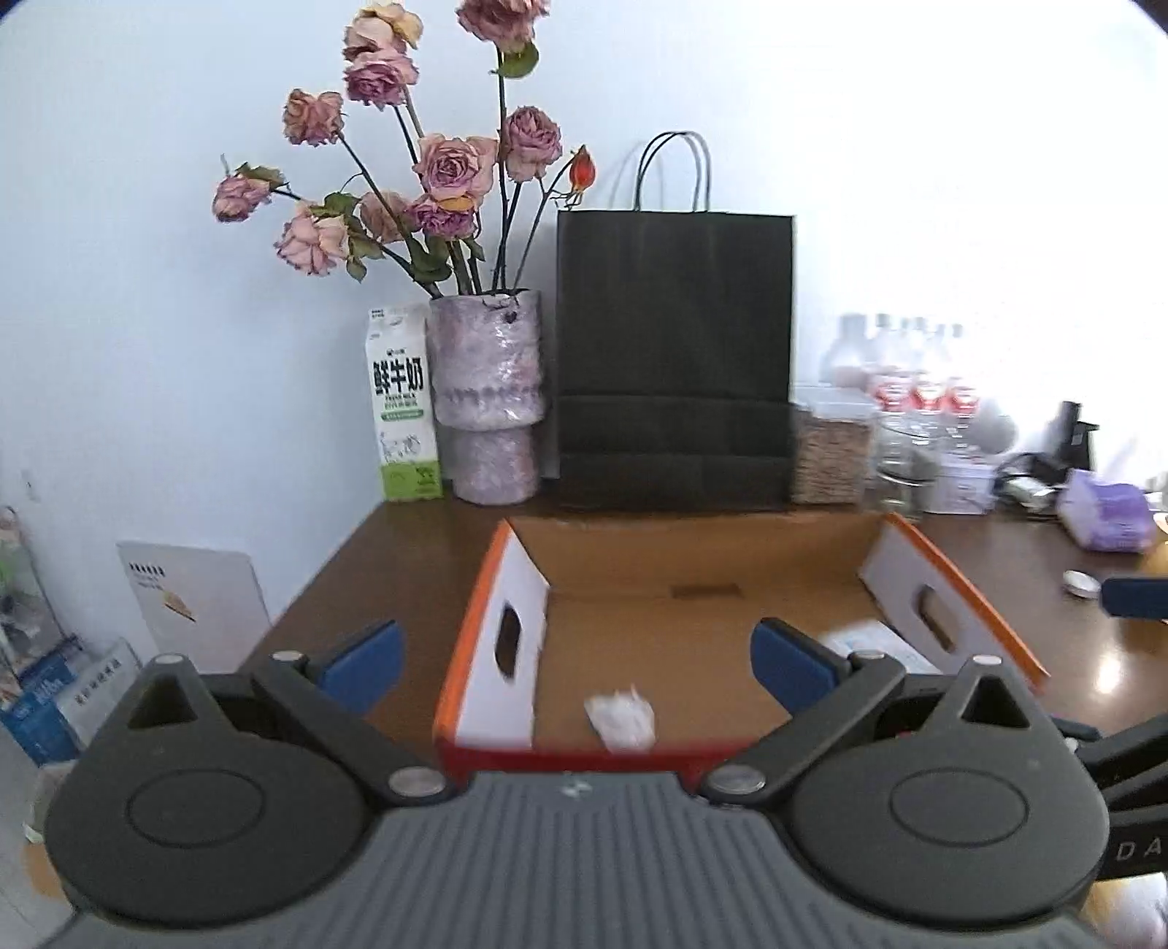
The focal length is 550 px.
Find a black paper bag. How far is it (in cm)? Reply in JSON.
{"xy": [676, 358], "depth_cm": 56.4}
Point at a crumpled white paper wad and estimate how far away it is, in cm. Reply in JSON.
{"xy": [621, 720], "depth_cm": 30.0}
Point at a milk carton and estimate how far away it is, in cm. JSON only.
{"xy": [402, 406], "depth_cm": 61.7}
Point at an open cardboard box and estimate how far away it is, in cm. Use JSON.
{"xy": [701, 570], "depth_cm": 44.2}
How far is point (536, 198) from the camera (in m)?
0.593
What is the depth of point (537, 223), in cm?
59.8
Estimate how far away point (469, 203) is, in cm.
43.5
